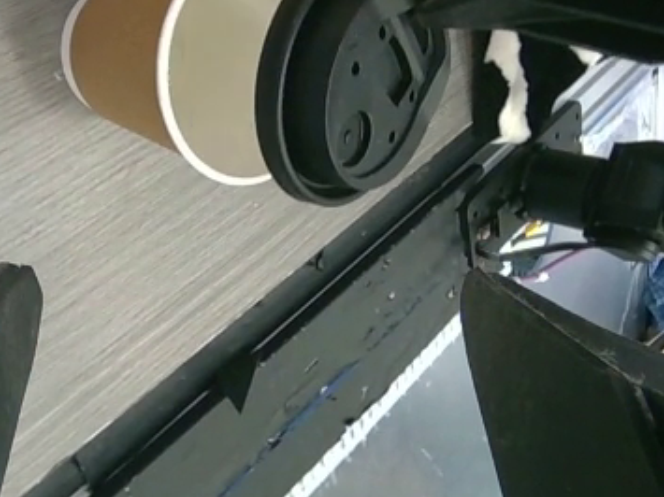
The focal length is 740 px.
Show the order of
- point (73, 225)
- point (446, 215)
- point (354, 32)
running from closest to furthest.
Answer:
point (354, 32) < point (73, 225) < point (446, 215)

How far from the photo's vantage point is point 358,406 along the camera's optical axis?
546 mm

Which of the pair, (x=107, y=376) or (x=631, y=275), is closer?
(x=107, y=376)

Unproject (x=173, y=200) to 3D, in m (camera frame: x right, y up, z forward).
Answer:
(-0.082, 0.025, 0.369)

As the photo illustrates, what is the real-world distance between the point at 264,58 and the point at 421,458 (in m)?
0.497

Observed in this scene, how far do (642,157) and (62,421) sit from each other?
44.3 centimetres

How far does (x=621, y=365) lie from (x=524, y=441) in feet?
0.096

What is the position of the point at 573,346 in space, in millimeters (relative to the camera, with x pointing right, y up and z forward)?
(32, -13, 103)

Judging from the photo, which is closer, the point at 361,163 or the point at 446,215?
the point at 361,163

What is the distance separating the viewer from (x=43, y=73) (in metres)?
0.297

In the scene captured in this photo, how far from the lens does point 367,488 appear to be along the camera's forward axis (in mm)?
588

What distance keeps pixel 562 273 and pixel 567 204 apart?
18.7cm

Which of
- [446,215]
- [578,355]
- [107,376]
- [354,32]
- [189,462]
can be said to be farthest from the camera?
[446,215]

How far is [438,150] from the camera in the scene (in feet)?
1.797

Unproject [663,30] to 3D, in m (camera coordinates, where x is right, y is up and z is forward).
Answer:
(0.095, 0.063, 0.214)

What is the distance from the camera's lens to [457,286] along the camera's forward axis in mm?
612

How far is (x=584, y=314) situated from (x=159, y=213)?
612mm

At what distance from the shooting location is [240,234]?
0.413 metres

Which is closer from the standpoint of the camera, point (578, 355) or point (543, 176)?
point (578, 355)

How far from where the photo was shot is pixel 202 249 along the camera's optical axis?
1.294 ft

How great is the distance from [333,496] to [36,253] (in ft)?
1.058

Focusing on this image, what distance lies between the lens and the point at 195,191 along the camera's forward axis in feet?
1.244

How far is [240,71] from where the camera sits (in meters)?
0.266
